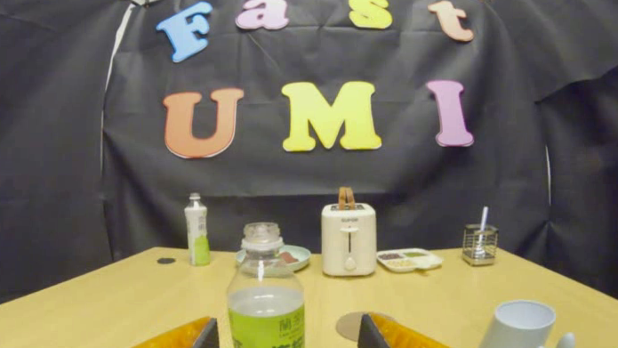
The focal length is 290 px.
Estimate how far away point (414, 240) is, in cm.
88.7
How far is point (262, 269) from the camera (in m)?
0.198
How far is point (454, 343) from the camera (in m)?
0.282
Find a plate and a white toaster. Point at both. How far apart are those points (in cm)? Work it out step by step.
Plate: at (295, 253), depth: about 77.6 cm
White toaster: at (346, 224), depth: about 58.7 cm
Difference in the image plane: about 14.8 cm
Depth difference = 77.6 - 58.7 = 18.9 cm
Total distance = sqrt(difference in the image plane^2 + depth difference^2) = sqrt(14.8^2 + 18.9^2) = 24.0 cm
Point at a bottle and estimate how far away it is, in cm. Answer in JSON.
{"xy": [263, 293], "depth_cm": 18.8}
